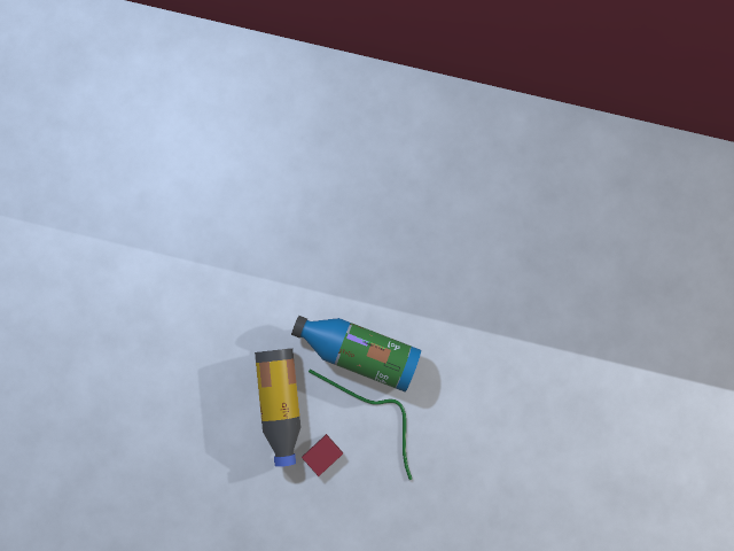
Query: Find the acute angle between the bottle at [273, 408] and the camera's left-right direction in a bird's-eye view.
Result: approximately 84°
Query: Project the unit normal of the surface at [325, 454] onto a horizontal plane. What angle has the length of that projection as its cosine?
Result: approximately 90°
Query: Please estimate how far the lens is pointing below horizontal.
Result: approximately 85°
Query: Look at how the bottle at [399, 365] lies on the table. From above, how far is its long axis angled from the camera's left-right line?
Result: approximately 21°
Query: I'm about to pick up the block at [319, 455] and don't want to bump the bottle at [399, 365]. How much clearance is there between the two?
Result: approximately 99 millimetres
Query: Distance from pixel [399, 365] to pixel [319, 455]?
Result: approximately 176 millimetres
